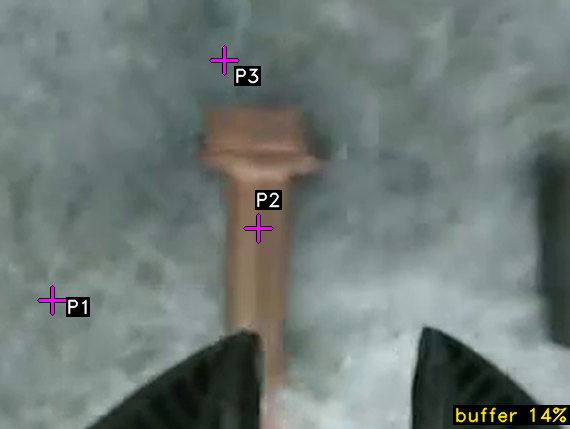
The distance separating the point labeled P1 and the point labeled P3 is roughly 45 mm.
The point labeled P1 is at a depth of 140 mm.
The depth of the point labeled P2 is 136 mm.
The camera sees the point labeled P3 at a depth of 140 mm.
